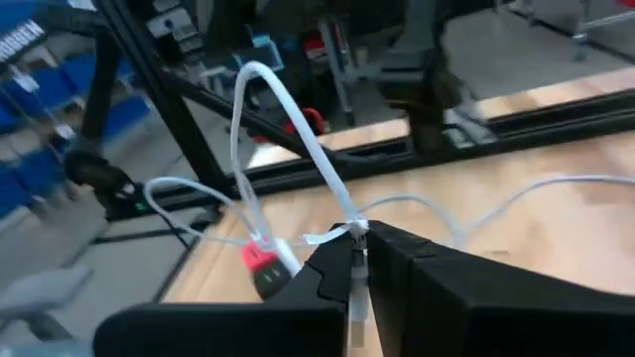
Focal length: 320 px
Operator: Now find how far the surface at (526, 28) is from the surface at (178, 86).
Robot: Roughly 139.5 inches in a straight line.
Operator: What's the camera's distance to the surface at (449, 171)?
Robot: It's about 17.5 inches away.
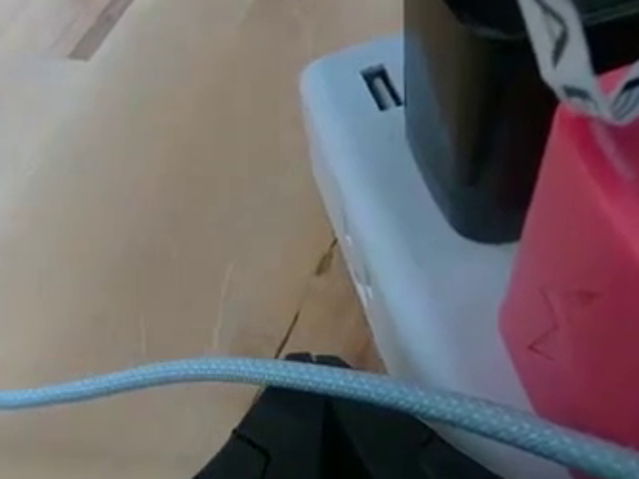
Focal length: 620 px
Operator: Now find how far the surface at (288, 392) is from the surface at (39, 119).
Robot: Roughly 6.1 inches in a straight line.
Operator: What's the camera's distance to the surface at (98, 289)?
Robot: It's about 6.2 inches away.
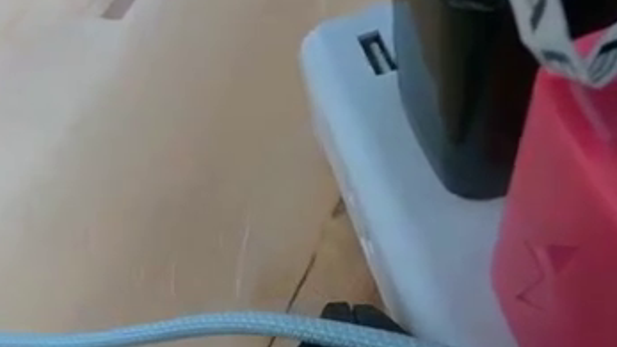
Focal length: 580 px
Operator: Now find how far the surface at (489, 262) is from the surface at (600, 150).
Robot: Roughly 1.6 inches in a straight line.
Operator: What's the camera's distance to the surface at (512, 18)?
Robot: It's about 3.3 inches away.
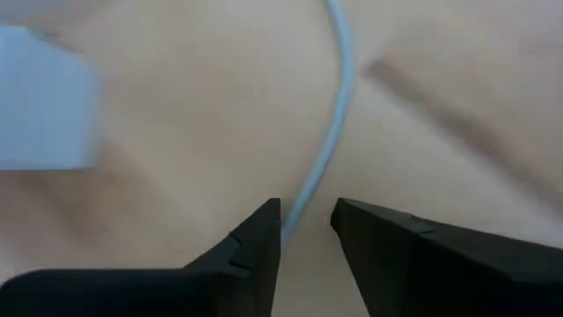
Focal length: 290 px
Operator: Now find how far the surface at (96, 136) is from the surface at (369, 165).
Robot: Roughly 4.6 inches in a straight line.
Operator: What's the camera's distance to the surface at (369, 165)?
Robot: It's about 4.2 inches away.
